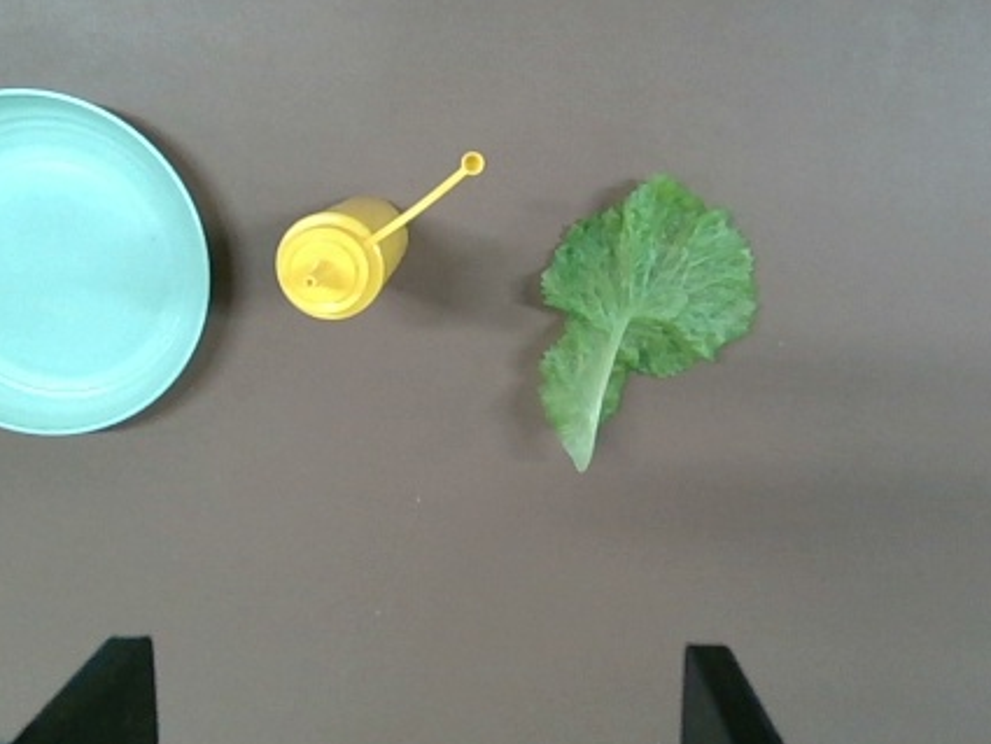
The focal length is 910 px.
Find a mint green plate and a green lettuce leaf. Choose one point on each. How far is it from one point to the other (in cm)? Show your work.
Mint green plate: at (31, 243), depth ≈ 53.0 cm
Green lettuce leaf: at (649, 278), depth ≈ 52.1 cm
Gap in the image plane ≈ 36.3 cm
Depth gap = 53.0 - 52.1 = 0.9 cm
Total distance = √(gap in the image plane² + depth gap²) = √(36.3² + 0.9²) = 36.3 cm
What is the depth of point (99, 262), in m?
0.532
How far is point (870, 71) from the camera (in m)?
0.517
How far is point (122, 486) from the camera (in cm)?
56.8
